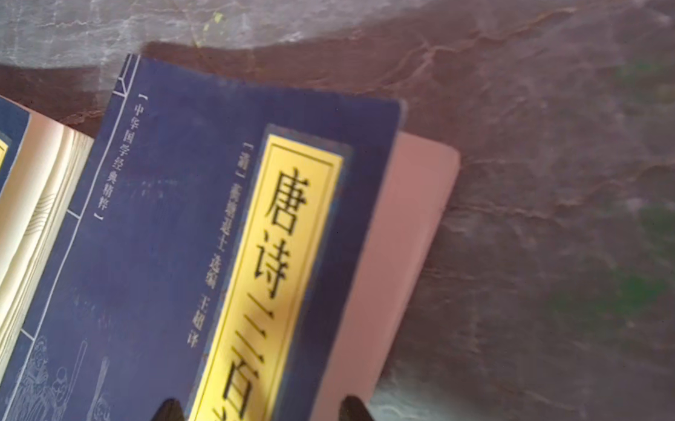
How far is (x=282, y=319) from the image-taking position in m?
0.108

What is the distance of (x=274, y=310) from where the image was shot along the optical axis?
0.110 m

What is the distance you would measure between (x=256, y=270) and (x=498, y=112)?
0.086m

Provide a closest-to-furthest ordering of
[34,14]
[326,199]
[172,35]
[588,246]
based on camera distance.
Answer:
[326,199], [588,246], [172,35], [34,14]

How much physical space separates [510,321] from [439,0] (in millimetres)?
97

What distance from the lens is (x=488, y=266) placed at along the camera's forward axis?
5.18 inches

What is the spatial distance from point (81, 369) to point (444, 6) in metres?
0.178

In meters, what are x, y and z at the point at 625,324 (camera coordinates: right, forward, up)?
(0.072, 0.124, -0.027)

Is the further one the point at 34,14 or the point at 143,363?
the point at 34,14

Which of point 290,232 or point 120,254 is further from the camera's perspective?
point 120,254

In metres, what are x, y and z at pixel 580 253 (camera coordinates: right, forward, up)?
(0.064, 0.128, -0.011)

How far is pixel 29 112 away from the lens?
0.459 ft

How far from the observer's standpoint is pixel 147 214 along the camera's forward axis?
14.0cm

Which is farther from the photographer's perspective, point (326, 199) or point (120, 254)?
point (120, 254)

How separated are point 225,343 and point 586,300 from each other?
10.0cm

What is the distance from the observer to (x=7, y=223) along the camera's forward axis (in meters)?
0.139

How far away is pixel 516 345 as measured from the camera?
0.420ft

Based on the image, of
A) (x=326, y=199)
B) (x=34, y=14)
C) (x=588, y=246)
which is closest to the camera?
(x=326, y=199)

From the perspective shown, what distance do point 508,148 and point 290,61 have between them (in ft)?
0.256

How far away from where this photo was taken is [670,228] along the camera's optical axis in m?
0.125

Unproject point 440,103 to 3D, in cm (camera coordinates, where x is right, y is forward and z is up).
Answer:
(3.1, 14.0, 3.2)

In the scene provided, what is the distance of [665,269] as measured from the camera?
12.4 cm

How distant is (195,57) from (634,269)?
0.519ft
